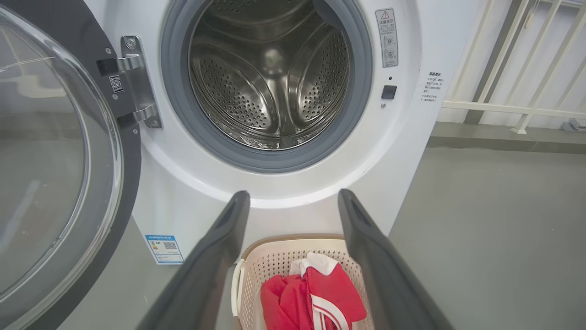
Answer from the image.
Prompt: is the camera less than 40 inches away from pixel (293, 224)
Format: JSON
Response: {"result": true}

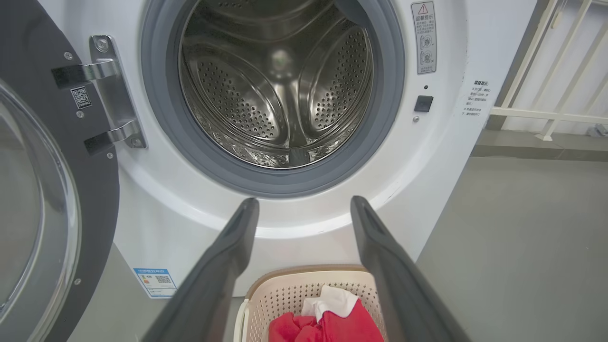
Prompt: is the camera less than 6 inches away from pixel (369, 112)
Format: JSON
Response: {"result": false}

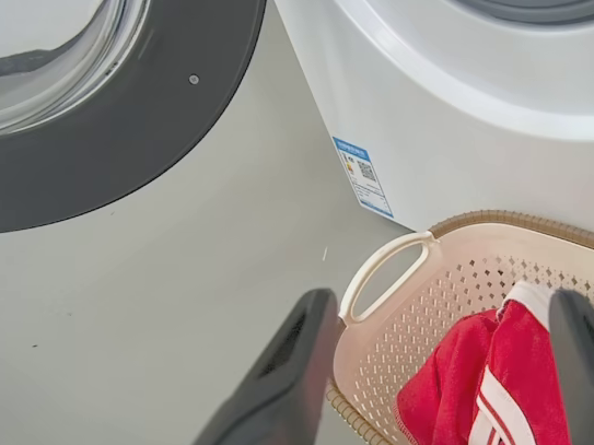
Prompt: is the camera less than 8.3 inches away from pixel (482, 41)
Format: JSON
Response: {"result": false}

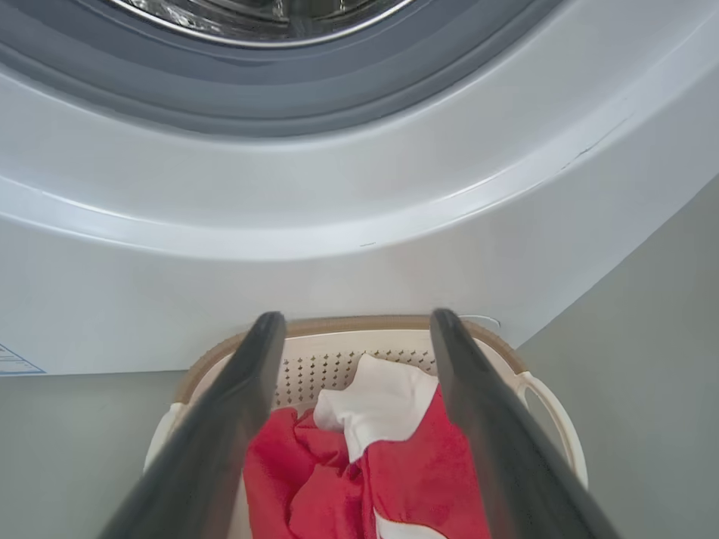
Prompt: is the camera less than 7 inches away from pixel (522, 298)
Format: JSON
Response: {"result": false}

